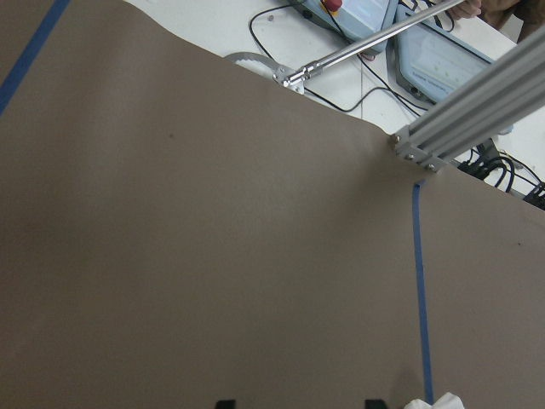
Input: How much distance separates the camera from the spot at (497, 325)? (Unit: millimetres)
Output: 471 mm
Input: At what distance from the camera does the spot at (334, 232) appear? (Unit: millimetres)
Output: 388 mm
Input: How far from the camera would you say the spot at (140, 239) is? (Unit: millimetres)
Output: 291 mm
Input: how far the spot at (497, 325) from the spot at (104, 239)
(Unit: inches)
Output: 17.6 in
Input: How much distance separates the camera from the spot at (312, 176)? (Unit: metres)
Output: 0.397 m
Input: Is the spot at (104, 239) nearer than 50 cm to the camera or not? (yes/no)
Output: Yes
